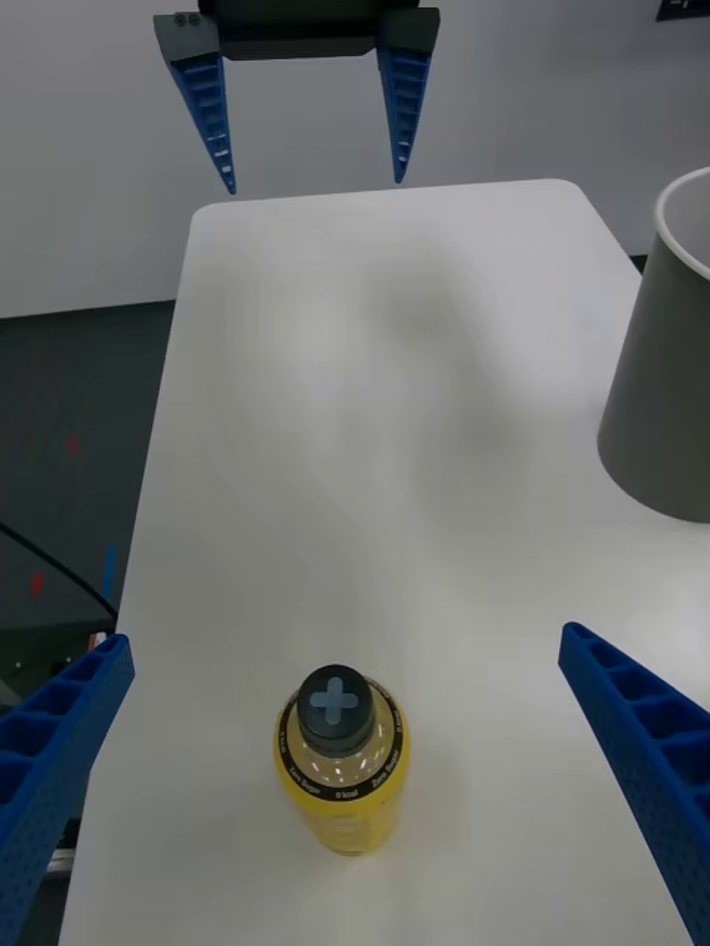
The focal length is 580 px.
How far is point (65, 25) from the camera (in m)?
1.379
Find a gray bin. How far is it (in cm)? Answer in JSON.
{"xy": [667, 401], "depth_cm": 43.9}
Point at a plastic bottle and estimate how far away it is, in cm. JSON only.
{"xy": [340, 761], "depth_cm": 23.5}
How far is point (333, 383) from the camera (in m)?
0.643
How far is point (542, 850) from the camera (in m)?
0.363
